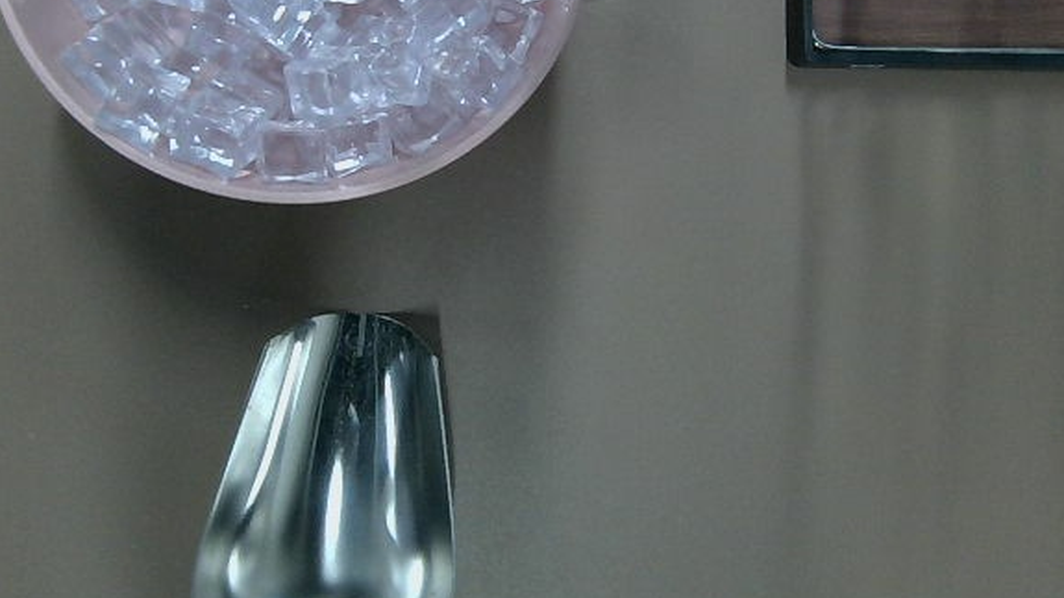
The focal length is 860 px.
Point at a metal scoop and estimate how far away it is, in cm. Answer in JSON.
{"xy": [328, 528], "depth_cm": 32.9}
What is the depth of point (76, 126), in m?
0.358
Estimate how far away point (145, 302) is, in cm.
35.6
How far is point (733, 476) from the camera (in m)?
0.378
